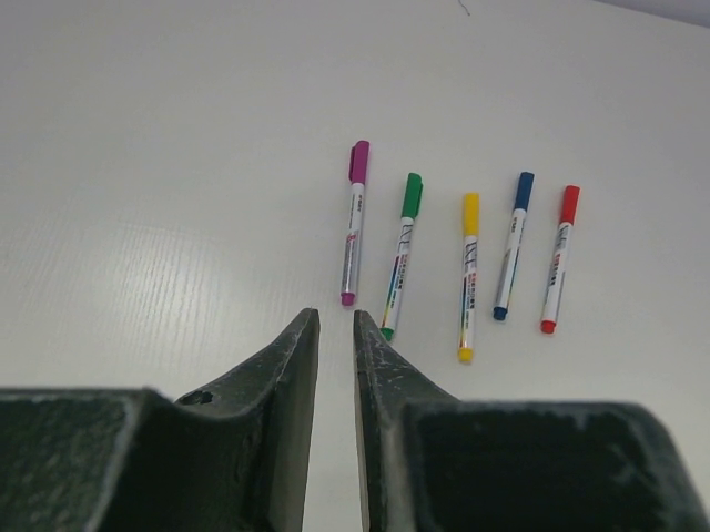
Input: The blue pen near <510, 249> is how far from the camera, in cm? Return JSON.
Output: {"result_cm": 35.0}
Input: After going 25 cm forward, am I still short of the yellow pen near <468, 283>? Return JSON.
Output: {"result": false}
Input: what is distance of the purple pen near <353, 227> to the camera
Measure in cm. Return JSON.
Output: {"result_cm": 33.1}
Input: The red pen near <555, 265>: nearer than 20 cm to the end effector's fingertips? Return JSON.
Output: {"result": false}
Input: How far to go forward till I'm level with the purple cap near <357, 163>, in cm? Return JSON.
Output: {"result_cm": 21.2}
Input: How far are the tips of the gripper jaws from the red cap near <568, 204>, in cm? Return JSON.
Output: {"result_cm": 30.3}
